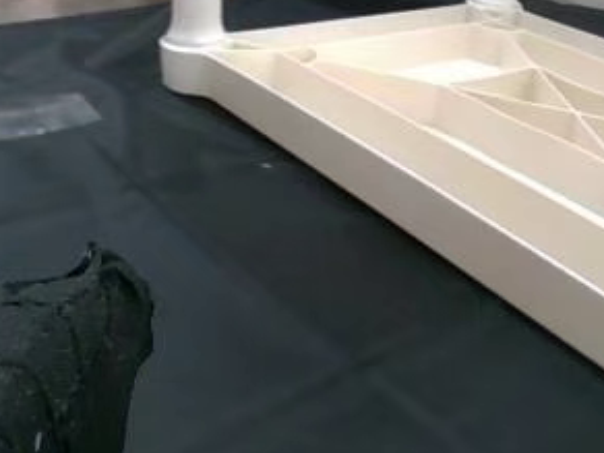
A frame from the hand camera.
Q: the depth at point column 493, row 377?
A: around 388 mm
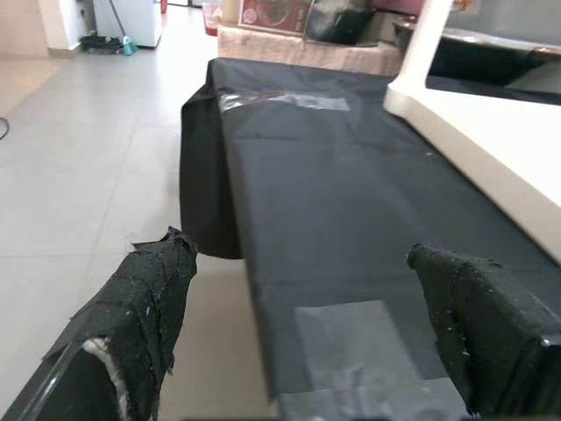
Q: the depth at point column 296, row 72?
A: around 664 mm
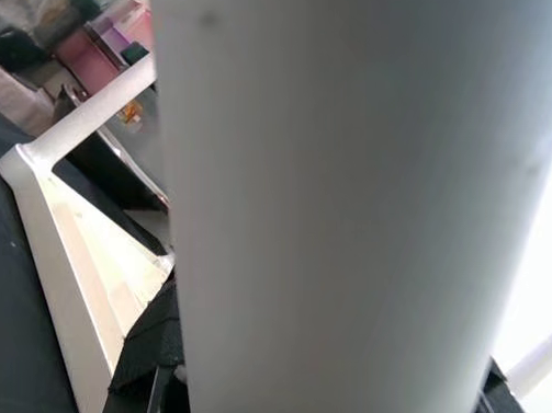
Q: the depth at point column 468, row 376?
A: around 59 mm
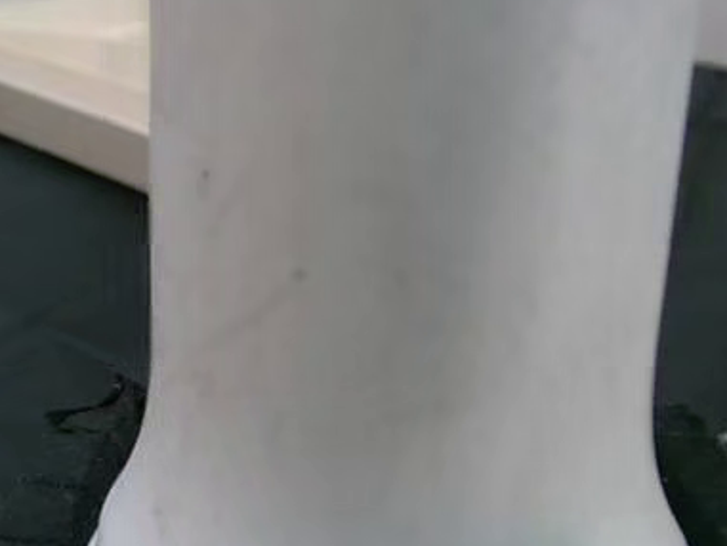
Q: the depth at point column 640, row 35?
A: around 59 mm
